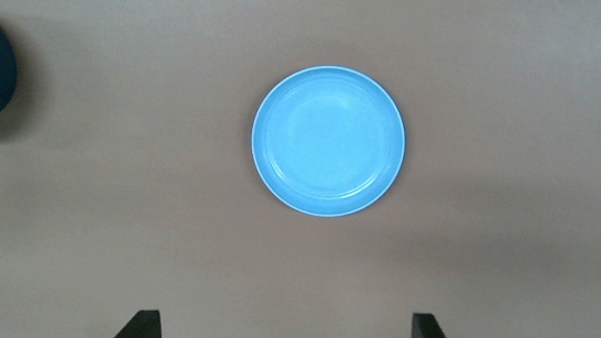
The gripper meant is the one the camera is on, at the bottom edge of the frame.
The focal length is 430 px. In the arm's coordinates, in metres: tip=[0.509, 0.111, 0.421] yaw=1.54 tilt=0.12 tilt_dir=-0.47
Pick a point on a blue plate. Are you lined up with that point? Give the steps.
Blue plate: pixel (329, 127)
Going straight down, the gripper lands at: (323, 141)
Offset right in the image ≈ 0.009 m
Offset up in the image ≈ 0.019 m
Image right, in the arm's axes = (cos(yaw), sin(yaw)) = (cos(1.54), sin(1.54)) = (0.031, 1.000)
Image up, in the arm's axes = (-sin(yaw), cos(yaw)) = (-1.000, 0.031)
Move = offset right * image right + offset up * image up = 0.009 * (0.031, 1.000) + 0.019 * (-1.000, 0.031) = (-0.019, 0.010) m
New position = tip + move = (0.509, 0.111) + (-0.019, 0.010) = (0.490, 0.121) m
Length of the move = sqrt((-0.019)^2 + 0.010^2) = 0.021 m
Lined up (within 0.02 m)? 0.021 >= 0.02, so no
